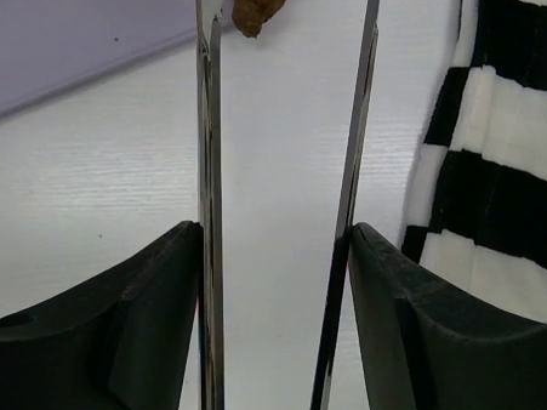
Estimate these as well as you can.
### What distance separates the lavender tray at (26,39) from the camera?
That's 294 millimeters.

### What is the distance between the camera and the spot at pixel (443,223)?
The camera is 294 millimeters from the spot at pixel (443,223).

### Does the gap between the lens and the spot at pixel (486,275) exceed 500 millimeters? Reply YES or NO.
NO

